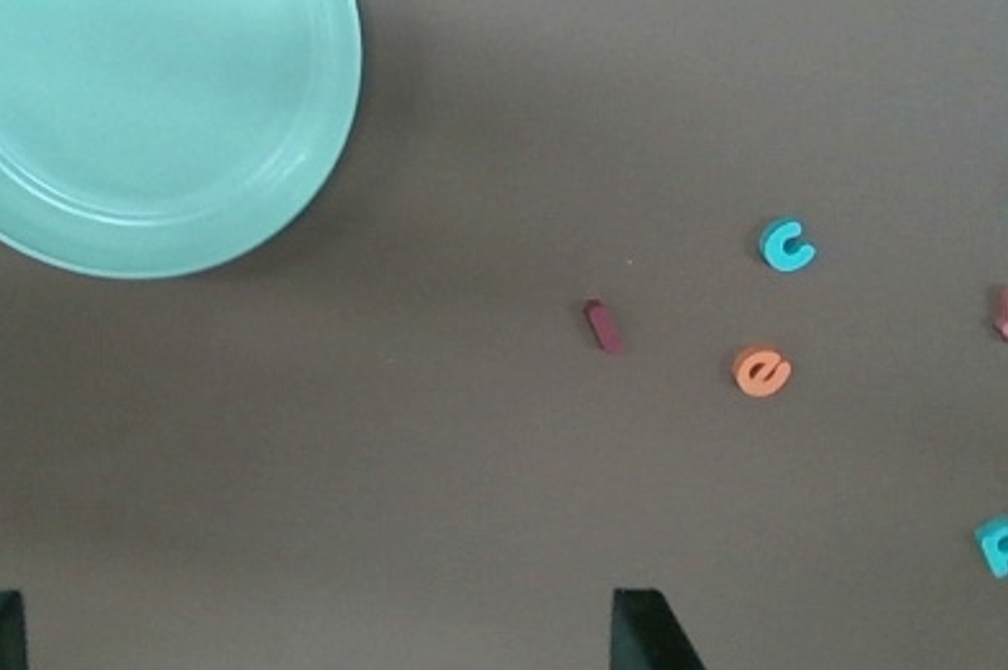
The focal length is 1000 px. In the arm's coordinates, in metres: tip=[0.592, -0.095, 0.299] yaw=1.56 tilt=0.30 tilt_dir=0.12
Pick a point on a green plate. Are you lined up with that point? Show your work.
Green plate: pixel (116, 14)
Where the gripper would land: (329, 140)
Gap right in the picture ~ -0.088 m
Gap up in the picture ~ 0.052 m
Picture right, in the arm's axes = (cos(yaw), sin(yaw)) = (cos(1.56), sin(1.56)) = (0.011, 1.000)
Picture up, in the arm's axes = (-sin(yaw), cos(yaw)) = (-1.000, 0.011)
Move = gap right * picture right + gap up * picture up = -0.088 * (0.011, 1.000) + 0.052 * (-1.000, 0.011) = (-0.053, -0.087) m
Target = tip + move = (0.592, -0.095) + (-0.053, -0.087) = (0.539, -0.182) m
Length of the move = sqrt((-0.053)**2 + (-0.087)**2) = 0.102 m
Lined up (within 0.02 m)? 0.102 >= 0.02, so no
